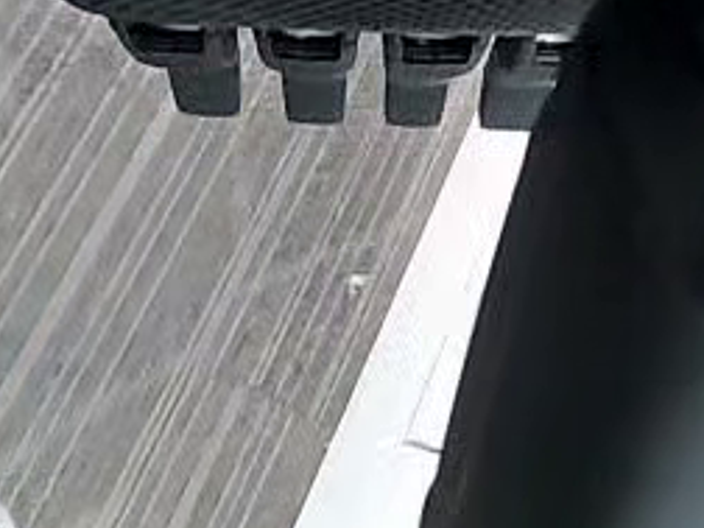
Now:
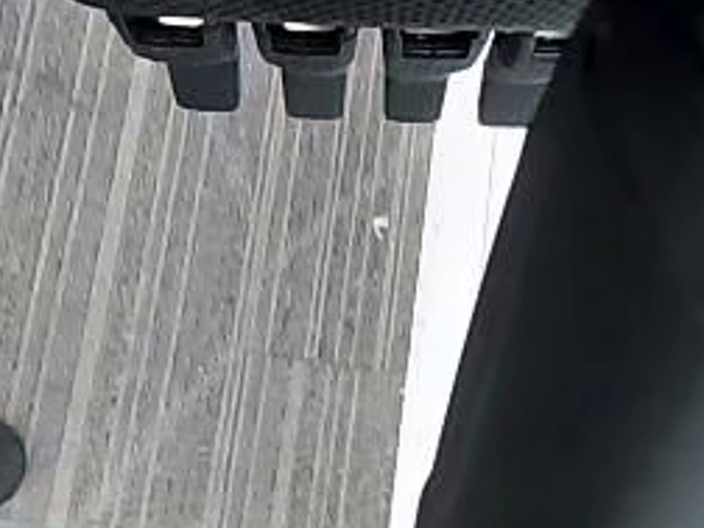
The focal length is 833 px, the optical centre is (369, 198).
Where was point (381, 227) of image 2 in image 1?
[356, 285]
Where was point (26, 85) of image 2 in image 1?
[80, 51]
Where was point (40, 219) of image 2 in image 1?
[49, 177]
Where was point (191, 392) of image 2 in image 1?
[132, 385]
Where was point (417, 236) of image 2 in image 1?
[387, 303]
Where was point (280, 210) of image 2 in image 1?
[270, 240]
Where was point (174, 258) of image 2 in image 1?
[159, 253]
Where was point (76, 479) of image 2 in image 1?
out of view
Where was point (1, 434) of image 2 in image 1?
out of view
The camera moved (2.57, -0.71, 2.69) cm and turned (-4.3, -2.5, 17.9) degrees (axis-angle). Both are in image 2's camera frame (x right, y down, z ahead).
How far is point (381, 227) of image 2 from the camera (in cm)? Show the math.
Same point in image 1: (356, 285)
Lens distortion: small
Corrected for the turn = (356, 285) rotated by (4.3, 2.5, -17.9) degrees = (409, 217)
Shift in x = 409 - 381 = 28 px
Pixels from centre = 409 - 369 = 40 px
Depth = (focal length * move right - pixels from centre * move ahead) / shift = (833 * 2.57 - 40 * 2.69) / 28 = (2140.81 - 107.6) / 28 = 2033.21 / 28 = 72.6 cm
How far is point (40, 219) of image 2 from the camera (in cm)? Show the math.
Same point in image 1: (49, 177)
Lens distortion: small
Corrected for the turn = (49, 177) rotated by (4.3, 2.5, -17.9) degrees = (89, 209)
Shift in x = 89 - 40 = 49 px
Pixels from centre = 89 - 369 = -280 px
Depth = (focal length * move right - pixels from centre * move ahead) / shift = (833 * 2.57 - (-280) * 2.69) / 49 = (2140.81 - (-753.2)) / 49 = 2894.01 / 49 = 59.1 cm
